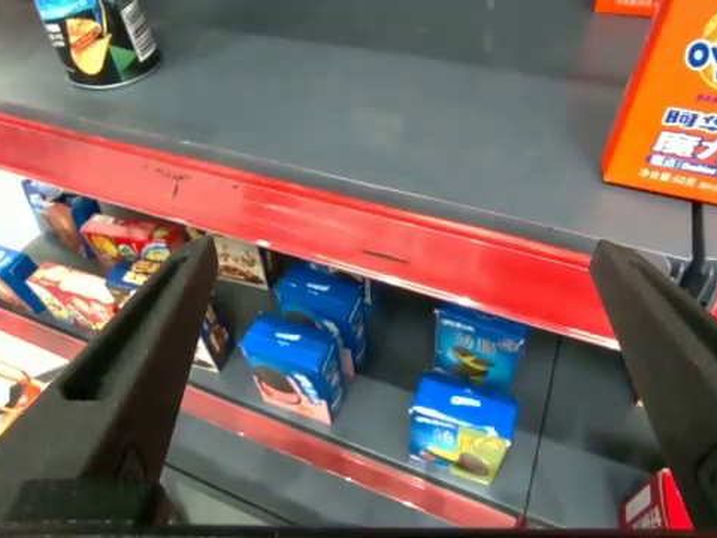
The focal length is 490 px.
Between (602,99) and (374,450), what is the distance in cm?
43.1

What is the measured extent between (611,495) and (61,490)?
0.59 m

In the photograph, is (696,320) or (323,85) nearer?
(696,320)

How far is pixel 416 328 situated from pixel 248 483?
0.941 ft

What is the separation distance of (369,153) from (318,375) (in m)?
0.30

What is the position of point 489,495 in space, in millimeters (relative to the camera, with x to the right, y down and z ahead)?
(140, 244, 525)

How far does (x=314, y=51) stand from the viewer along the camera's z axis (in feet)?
1.15

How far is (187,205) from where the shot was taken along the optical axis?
0.956 ft

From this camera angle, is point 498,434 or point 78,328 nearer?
point 498,434

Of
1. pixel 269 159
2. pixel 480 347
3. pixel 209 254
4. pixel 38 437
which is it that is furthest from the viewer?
pixel 480 347

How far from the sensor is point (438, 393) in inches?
18.24

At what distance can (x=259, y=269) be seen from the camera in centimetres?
69.3

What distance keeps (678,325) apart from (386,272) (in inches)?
6.81

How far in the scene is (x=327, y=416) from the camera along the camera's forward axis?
565mm

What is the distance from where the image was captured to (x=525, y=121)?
279 mm

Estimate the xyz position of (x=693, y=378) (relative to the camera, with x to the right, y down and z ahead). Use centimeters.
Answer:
(5.7, 1.9, 8.2)

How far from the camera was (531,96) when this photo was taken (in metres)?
0.30

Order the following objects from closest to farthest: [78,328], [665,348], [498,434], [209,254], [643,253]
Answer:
1. [665,348]
2. [209,254]
3. [643,253]
4. [498,434]
5. [78,328]

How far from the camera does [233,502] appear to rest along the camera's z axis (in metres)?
0.60

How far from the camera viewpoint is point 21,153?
331mm

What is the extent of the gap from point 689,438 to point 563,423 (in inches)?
21.04

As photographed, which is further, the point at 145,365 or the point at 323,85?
the point at 323,85

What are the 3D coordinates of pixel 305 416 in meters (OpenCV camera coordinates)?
(-0.064, 0.175, 0.586)
